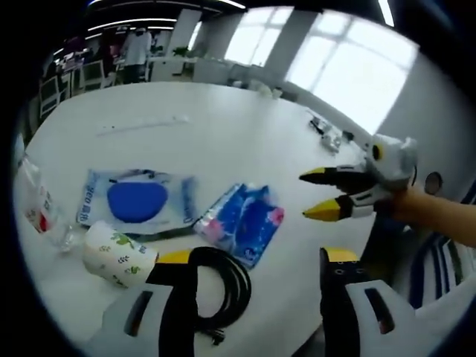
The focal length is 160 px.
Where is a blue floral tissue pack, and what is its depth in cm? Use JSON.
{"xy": [240, 224], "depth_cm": 21.9}
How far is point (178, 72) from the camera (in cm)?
250.6
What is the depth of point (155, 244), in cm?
17.3
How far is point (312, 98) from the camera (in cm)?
210.8
